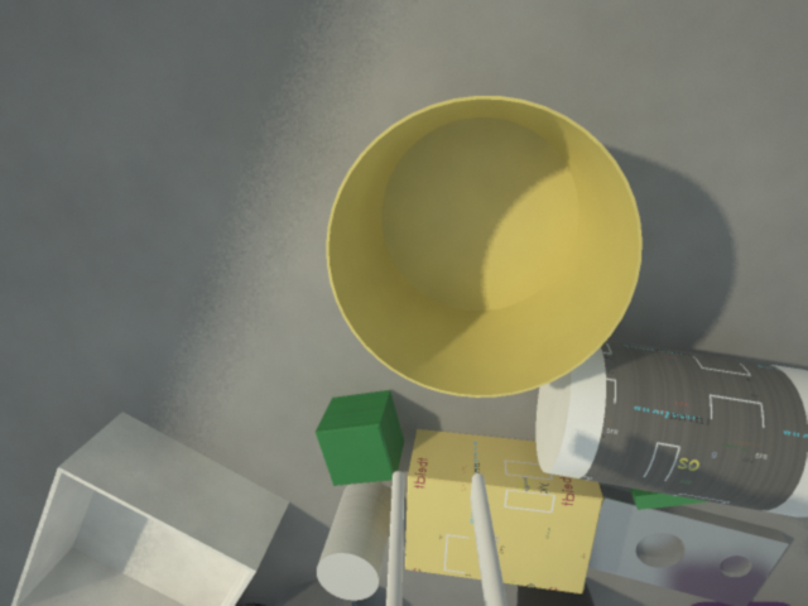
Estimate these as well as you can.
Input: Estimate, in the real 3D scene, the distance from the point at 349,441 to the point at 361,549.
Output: ~6.2 cm
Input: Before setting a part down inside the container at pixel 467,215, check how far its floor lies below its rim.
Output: ~7.4 cm
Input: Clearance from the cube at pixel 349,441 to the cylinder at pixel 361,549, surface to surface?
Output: ~2.6 cm
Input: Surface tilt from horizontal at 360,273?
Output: ~85°
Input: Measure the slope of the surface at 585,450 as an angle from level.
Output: ~2°
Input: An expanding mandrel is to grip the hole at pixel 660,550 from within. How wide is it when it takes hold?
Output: ~2.8 cm
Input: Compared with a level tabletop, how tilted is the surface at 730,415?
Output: ~40°
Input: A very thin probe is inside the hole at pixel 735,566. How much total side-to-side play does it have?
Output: ~1.7 cm
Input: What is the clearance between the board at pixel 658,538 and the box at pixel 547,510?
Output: ~0.5 cm
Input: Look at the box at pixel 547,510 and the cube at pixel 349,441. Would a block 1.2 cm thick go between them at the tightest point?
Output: No
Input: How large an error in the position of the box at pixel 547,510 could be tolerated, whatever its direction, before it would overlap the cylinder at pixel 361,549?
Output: ~1.3 cm
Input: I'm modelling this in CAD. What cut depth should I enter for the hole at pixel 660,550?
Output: ~0.8 cm
